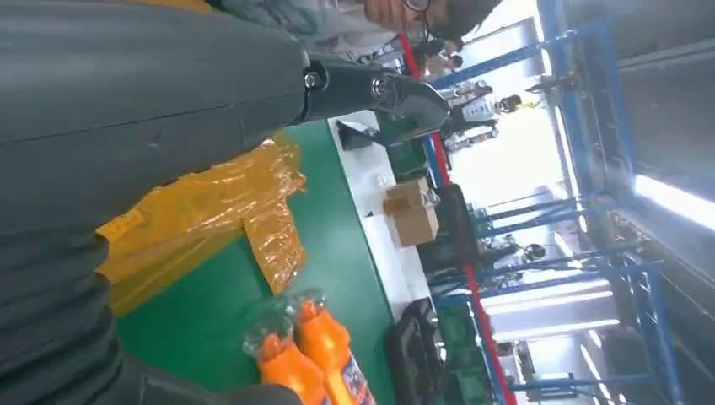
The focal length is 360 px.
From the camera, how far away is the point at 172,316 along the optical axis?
35.2 centimetres

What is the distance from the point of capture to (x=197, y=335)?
375 millimetres

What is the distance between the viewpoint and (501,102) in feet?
11.871

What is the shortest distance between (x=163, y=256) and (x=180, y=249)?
0.98 inches

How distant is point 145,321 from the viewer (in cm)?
32.4

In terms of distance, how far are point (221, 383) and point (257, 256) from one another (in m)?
0.164

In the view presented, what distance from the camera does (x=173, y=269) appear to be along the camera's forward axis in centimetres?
36.6

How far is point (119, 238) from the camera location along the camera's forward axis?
1.036 ft

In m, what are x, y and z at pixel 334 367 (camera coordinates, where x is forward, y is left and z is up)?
(0.501, 0.039, -0.226)

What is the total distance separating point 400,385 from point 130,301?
67.1 centimetres

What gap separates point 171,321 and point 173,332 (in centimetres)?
1.1

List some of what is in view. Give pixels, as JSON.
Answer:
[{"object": "sheet", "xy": [211, 212]}]

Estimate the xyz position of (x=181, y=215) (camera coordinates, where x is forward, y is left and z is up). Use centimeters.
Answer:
(38.9, 19.5, -1.2)

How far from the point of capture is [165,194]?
14.81 inches

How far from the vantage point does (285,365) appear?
41.6cm
